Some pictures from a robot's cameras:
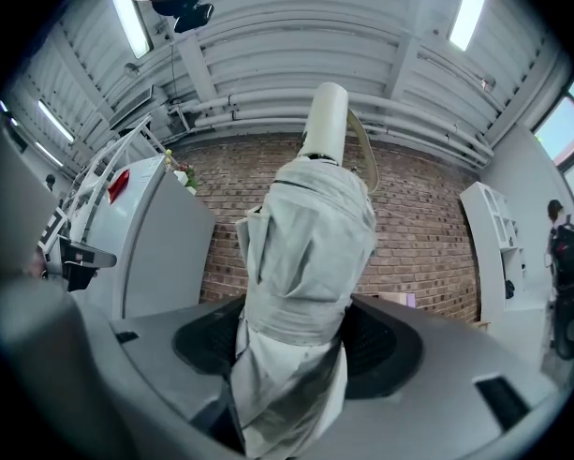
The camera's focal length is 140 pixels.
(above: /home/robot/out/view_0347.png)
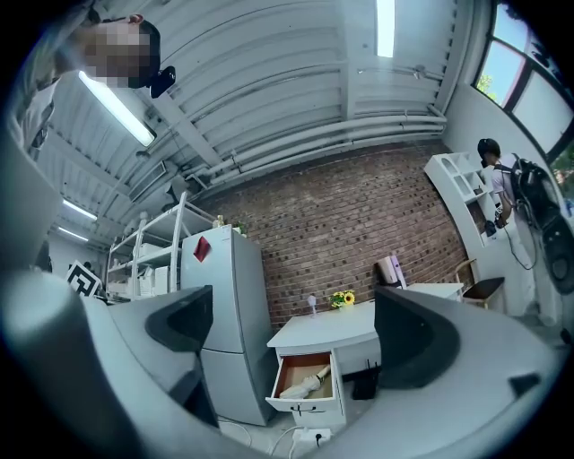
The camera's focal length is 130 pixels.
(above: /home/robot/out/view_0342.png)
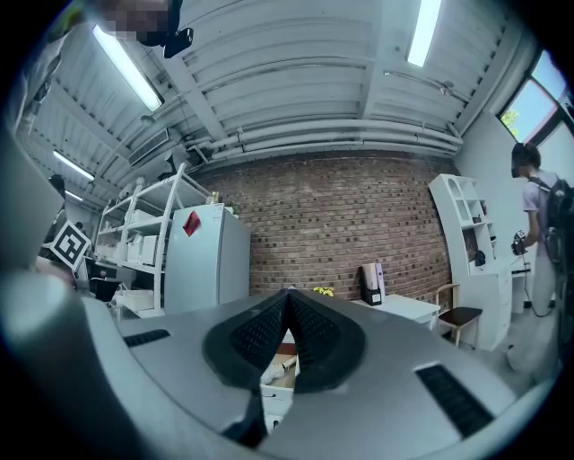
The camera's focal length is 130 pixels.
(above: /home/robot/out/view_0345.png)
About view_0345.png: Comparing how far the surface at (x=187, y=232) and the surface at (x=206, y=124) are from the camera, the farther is the surface at (x=206, y=124).
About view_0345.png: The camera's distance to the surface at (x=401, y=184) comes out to 146.7 centimetres.
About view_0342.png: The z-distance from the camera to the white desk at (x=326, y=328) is 70.2 centimetres.
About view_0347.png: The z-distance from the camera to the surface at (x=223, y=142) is 146.3 centimetres.
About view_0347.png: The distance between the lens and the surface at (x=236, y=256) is 94.7 centimetres.
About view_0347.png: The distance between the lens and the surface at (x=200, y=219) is 80.3 centimetres.
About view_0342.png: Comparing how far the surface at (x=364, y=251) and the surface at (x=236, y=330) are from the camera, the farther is the surface at (x=364, y=251).
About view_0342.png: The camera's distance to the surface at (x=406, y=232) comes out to 120.3 centimetres.
